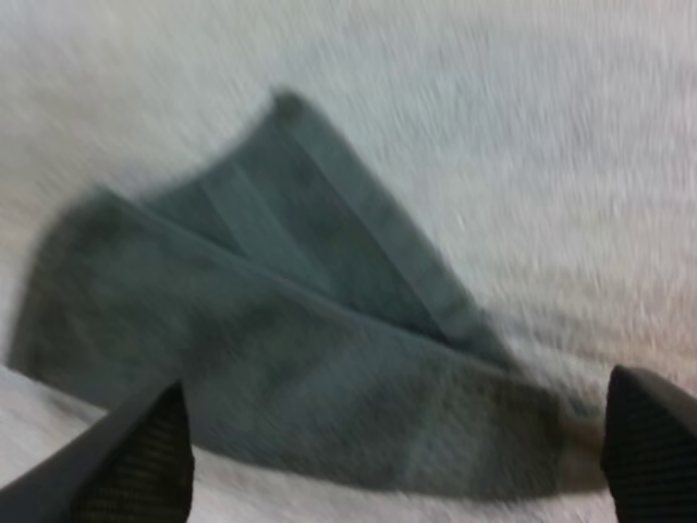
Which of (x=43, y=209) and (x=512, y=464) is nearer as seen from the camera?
(x=512, y=464)

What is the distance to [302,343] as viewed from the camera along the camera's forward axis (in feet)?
1.026

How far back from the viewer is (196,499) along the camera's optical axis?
32.3 centimetres

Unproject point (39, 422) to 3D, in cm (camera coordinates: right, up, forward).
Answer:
(-17.2, -8.2, 36.4)

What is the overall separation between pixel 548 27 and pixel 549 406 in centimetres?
16.4

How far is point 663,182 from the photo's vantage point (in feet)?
0.877

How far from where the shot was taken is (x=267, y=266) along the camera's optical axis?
32.8cm

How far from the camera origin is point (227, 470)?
318 mm

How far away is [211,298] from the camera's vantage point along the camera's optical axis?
33.4 cm

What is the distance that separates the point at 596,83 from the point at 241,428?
22.1 centimetres

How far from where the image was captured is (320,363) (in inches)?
12.12

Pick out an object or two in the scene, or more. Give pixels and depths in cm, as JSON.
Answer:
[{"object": "towel", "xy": [327, 381], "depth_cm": 30.5}]

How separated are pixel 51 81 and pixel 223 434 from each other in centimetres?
24.3

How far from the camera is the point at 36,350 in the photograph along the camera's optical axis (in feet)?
1.221

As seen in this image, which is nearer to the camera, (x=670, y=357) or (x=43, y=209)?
(x=670, y=357)

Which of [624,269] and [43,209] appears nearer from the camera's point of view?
[624,269]

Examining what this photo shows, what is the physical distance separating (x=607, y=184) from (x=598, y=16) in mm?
75

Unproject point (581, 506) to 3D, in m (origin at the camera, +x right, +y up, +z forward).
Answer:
(0.087, -0.091, 0.260)
